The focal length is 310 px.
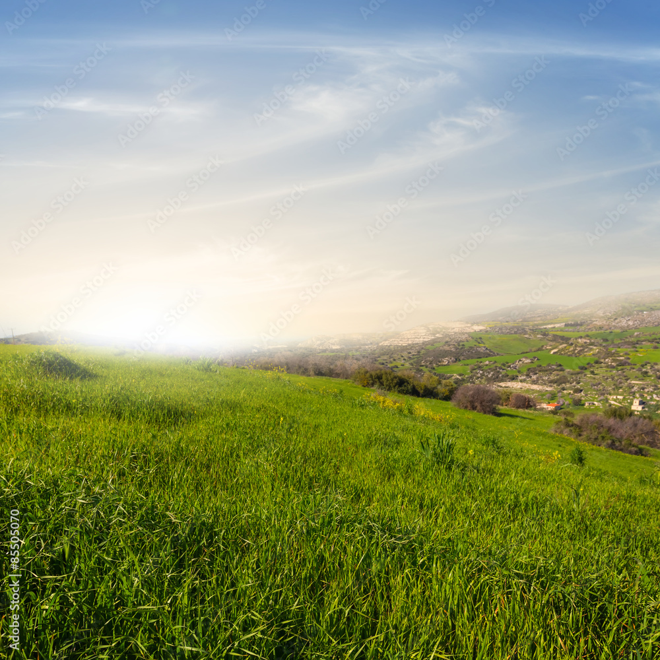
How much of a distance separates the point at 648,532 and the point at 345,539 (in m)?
4.75

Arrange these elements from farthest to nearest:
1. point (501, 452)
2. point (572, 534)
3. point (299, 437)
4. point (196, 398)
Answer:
point (501, 452), point (196, 398), point (299, 437), point (572, 534)

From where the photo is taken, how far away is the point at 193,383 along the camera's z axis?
10.3 metres

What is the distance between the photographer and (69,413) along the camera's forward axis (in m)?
5.14

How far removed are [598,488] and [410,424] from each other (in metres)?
4.48

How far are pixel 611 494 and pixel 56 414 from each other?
10.6 m

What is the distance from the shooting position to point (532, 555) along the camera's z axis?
2.60 metres

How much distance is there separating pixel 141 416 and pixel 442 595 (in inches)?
209

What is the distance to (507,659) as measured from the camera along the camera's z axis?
1.66m

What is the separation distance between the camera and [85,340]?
23.6 metres

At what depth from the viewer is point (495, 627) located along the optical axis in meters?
1.84

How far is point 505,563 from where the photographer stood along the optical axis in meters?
2.43

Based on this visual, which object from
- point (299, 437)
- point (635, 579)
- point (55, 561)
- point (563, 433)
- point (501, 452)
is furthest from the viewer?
point (563, 433)

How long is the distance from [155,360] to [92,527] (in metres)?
15.8

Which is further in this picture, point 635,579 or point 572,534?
point 572,534

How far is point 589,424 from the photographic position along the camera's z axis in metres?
52.1

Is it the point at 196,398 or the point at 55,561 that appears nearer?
the point at 55,561

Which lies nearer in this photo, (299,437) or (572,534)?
(572,534)

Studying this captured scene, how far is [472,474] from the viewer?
4.98m

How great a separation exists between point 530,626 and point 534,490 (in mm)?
3699

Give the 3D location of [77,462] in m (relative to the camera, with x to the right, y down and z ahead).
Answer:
(-2.71, 1.42, 3.33)

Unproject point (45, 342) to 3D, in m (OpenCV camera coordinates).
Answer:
(-22.92, 1.04, 25.03)

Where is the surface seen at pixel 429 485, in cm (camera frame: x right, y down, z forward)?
(135, 209, 418)
